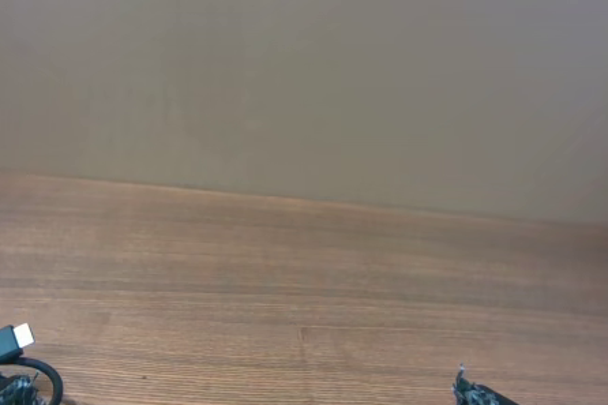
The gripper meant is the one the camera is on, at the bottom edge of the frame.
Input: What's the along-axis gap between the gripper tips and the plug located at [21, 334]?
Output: Close to 16.2 cm.
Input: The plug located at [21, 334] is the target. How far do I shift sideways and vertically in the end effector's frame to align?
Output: Aligning the claw with the plug located at [21, 334] in the gripper frame takes 15.3 cm to the left and 10.6 cm down.
